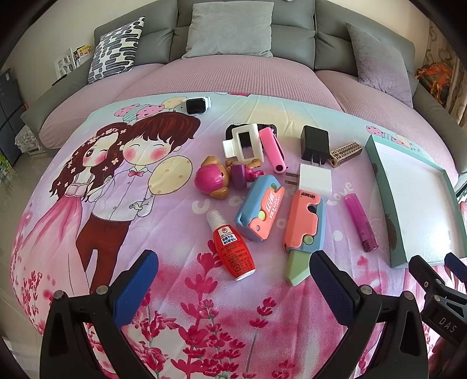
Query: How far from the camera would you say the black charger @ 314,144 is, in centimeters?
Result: 22.7 cm.
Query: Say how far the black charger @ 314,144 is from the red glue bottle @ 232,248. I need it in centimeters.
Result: 18.3 cm.
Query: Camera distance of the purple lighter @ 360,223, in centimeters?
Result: 17.8 cm.
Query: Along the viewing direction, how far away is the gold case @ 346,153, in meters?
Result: 0.233 m.
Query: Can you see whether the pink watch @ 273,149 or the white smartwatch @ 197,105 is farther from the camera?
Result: The white smartwatch.
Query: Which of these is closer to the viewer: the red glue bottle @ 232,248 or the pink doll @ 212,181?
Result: The red glue bottle.
